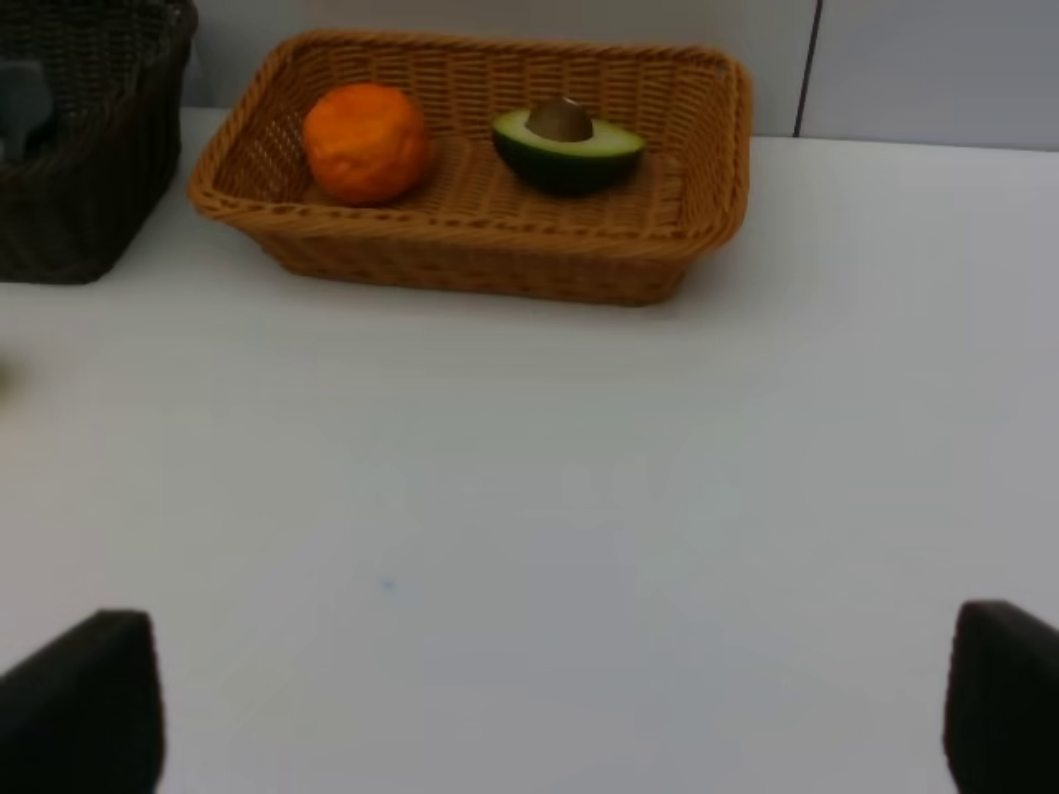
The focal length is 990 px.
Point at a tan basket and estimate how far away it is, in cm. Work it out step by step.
Pixel: (465, 267)
Opposite edges: (202, 153), (748, 180)
Span in the image = sqrt((748 - 202)**2 + (180 - 153)**2) = 547 px
Real span ~ 29.5 cm
Distance from the camera = focal length * real span / span in the image = 990 * 29.5 / 547 = 53.4 cm
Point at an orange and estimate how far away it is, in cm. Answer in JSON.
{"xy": [368, 144], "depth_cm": 56.3}
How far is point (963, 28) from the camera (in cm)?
59.6
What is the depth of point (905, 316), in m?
0.540
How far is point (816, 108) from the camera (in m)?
0.647
